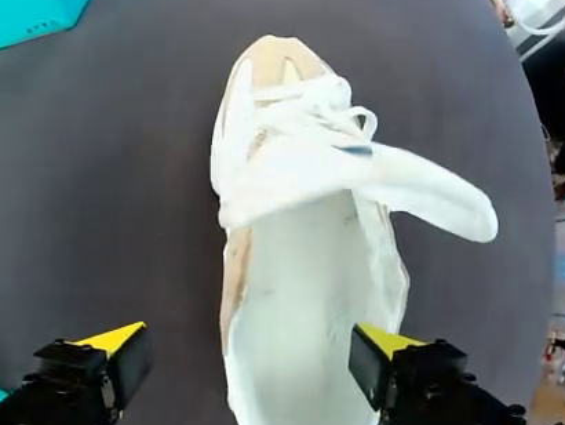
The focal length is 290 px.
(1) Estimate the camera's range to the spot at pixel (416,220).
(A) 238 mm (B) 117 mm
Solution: A
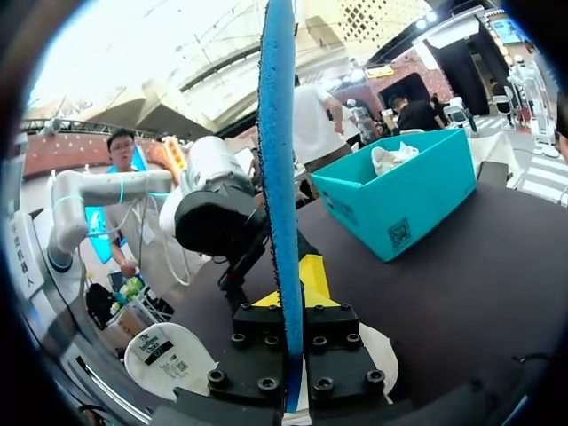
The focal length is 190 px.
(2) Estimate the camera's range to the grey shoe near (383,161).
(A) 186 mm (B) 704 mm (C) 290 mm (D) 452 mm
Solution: D
